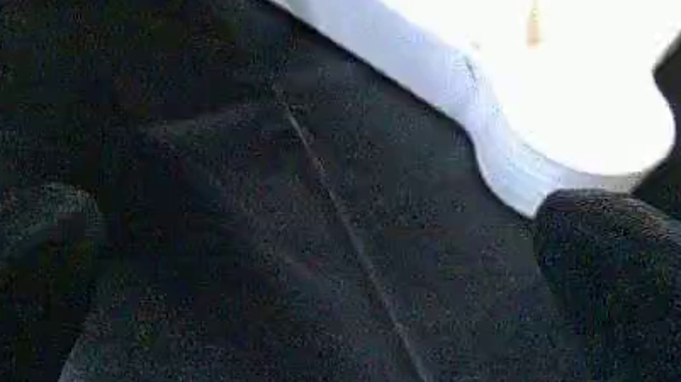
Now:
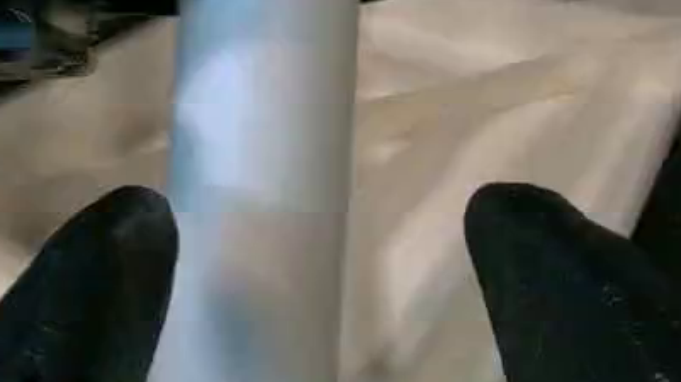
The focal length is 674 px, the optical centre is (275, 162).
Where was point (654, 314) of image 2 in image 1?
on the gripper
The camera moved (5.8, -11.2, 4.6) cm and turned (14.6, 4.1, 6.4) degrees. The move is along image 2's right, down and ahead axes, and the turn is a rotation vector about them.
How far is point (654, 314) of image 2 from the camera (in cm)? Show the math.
Match in image 1: it moves with the camera, so can't triangulate
Estimated depth ≈ 6.8 cm
